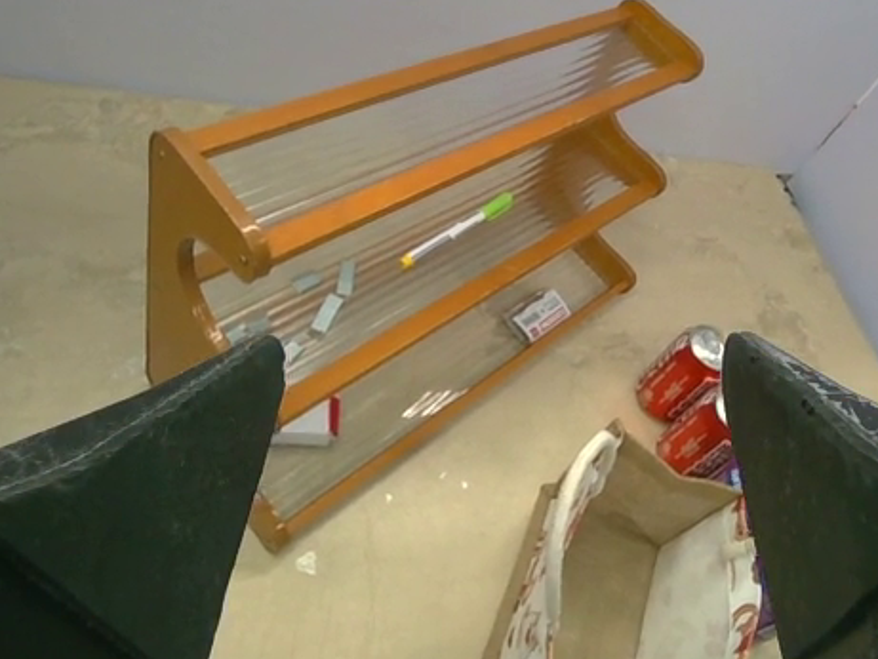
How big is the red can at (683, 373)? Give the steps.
Physical span ≈ 11.4 cm
Edge pixels: (647, 410), (721, 336)
Apparent span = √((721 - 647)² + (410 - 336)²) = 105 px
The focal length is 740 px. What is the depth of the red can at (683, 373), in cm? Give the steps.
Depth = focal length · physical span / apparent span = 740 · 11.4 / 105 = 80.3 cm
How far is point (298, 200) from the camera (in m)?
0.447
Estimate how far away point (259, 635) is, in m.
0.543
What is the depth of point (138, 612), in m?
0.094
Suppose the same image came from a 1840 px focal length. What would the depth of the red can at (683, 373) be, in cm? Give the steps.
Depth = focal length · physical span / apparent span = 1840 · 11.4 / 105 = 199.8 cm
